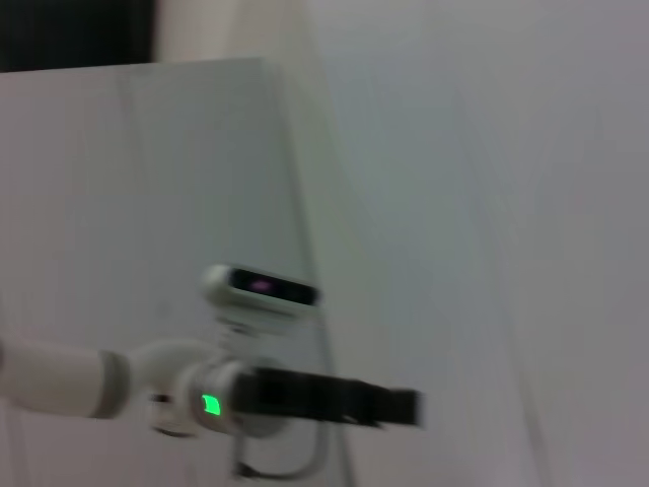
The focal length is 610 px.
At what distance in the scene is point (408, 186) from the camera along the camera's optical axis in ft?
3.210

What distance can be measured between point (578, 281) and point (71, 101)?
46.68 inches

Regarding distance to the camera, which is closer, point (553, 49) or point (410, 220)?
point (553, 49)

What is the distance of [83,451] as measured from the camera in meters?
1.366

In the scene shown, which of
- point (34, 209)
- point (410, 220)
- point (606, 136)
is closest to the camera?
point (606, 136)

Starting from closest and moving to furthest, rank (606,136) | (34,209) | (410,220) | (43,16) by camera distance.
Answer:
(606,136), (410,220), (34,209), (43,16)

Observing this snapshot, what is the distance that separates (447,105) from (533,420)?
0.428m

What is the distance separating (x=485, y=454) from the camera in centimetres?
89.4

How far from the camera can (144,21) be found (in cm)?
331.5

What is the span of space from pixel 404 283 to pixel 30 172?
886 millimetres

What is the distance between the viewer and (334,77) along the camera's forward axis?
117.3 centimetres

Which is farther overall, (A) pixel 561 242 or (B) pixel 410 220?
(B) pixel 410 220

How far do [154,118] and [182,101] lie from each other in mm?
74

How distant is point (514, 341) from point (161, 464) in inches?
36.70

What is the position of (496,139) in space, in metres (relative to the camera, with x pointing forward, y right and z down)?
(0.759, 0.203, -0.132)

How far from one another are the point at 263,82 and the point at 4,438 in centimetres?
98.7

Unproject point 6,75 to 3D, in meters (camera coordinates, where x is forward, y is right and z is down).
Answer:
(1.386, -0.726, -0.383)

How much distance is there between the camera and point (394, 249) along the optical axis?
3.458ft

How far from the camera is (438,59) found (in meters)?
0.845

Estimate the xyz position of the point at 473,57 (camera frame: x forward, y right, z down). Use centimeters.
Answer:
(77.7, 17.8, -23.8)

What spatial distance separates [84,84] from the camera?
4.634ft

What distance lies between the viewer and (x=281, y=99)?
58.43 inches

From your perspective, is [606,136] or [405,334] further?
[405,334]
